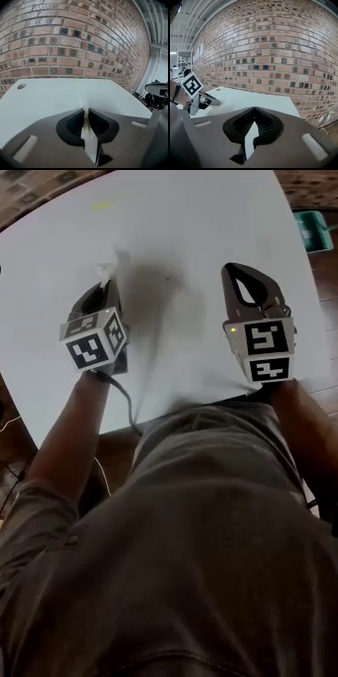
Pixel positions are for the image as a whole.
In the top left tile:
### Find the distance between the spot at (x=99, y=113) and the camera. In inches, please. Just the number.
3.0

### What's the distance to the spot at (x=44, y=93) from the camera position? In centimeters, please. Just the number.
17.4

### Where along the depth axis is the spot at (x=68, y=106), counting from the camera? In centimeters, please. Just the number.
15.6

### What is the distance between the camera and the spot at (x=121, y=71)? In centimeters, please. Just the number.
51.7

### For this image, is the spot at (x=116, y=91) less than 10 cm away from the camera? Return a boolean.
false

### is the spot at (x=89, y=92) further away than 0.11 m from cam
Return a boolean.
true

